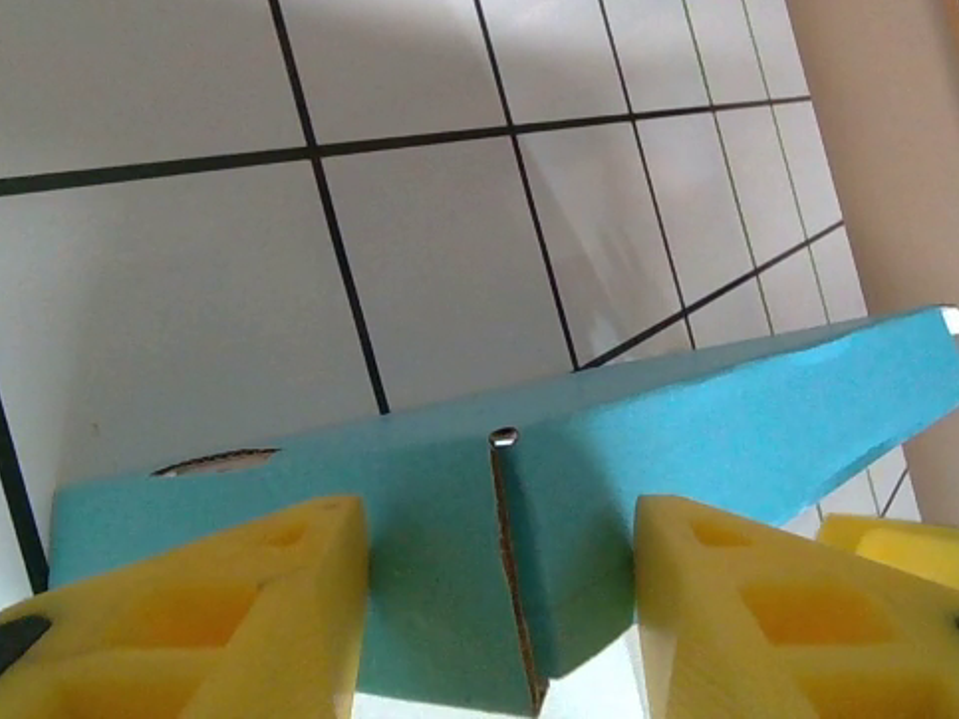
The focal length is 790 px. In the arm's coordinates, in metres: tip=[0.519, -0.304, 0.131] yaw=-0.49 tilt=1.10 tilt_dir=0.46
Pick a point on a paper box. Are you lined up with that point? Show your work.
Paper box: pixel (501, 539)
Where the gripper would land, going straight down: (494, 532)
Error right in the picture ≈ -0.009 m
Error up in the picture ≈ 0.000 m
Picture right, in the arm's axes = (cos(yaw), sin(yaw)) = (cos(-0.49), sin(-0.49)) = (0.882, -0.471)
Picture up, in the arm's axes = (-sin(yaw), cos(yaw)) = (0.471, 0.882)
Move = error right · picture right + error up · picture up = -0.009 · (0.882, -0.471) + 0.000 · (0.471, 0.882) = (-0.008, 0.004) m
Target = tip + move = (0.519, -0.304) + (-0.008, 0.004) = (0.511, -0.300) m
Length of the move = √((-0.008)² + 0.004²) = 0.009 m
Lined up (within 0.02 m)? 0.009 < 0.02, so yes
